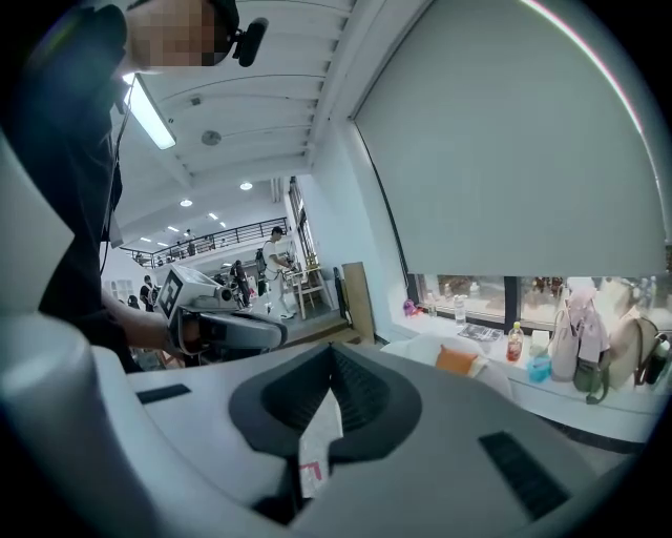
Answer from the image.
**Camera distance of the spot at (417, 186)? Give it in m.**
about 1.08 metres

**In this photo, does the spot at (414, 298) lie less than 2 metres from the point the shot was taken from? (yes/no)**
yes

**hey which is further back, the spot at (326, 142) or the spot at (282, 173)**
the spot at (282, 173)

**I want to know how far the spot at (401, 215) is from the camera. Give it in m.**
about 1.33 metres

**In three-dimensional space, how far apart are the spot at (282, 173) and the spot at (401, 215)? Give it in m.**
about 2.03 metres

